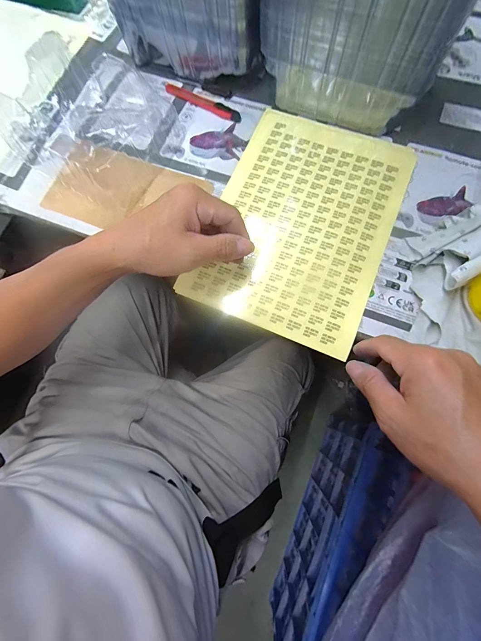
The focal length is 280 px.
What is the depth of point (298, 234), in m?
0.35
